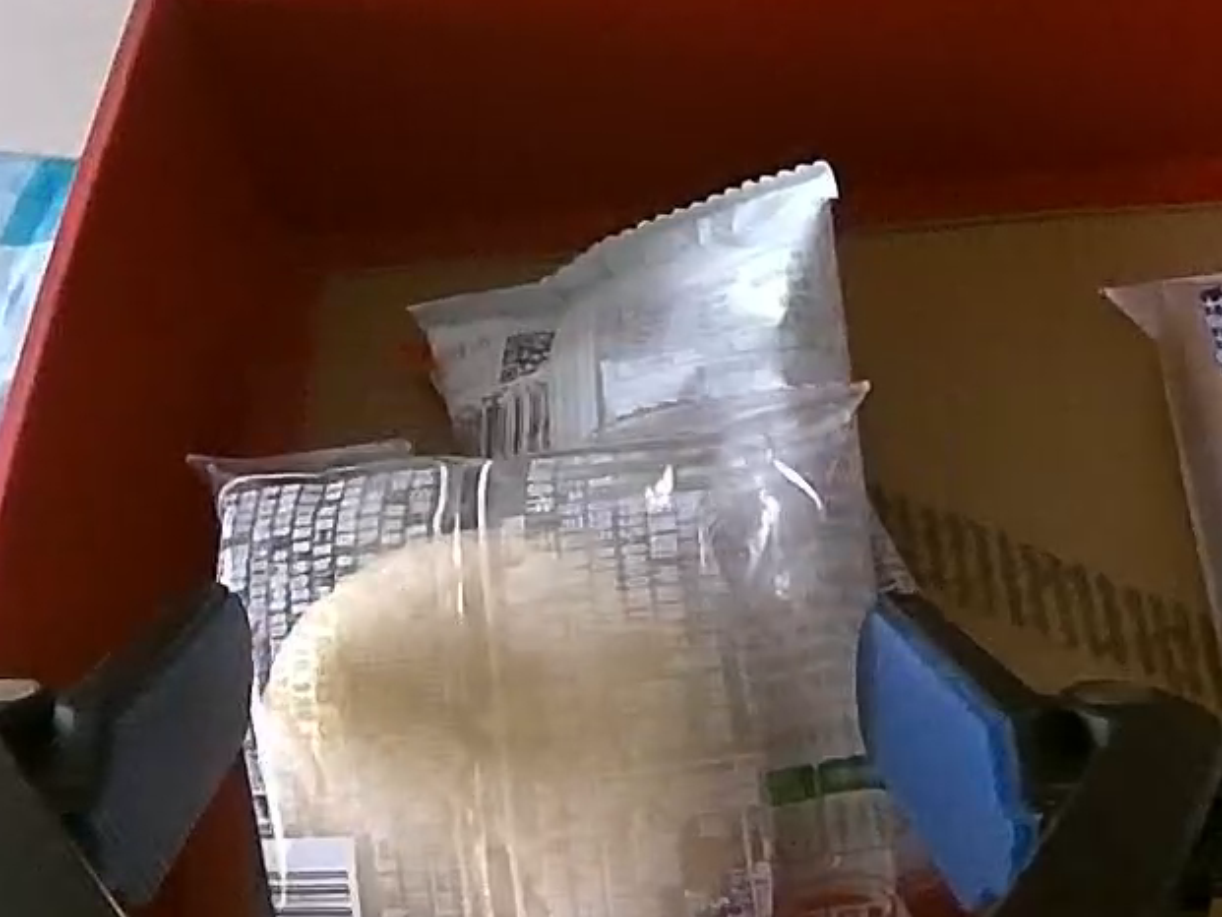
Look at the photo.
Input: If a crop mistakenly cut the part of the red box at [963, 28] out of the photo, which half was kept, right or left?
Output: left
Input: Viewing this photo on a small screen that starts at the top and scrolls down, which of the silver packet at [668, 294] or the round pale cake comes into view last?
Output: the round pale cake
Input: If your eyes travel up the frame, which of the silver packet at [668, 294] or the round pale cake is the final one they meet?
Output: the silver packet
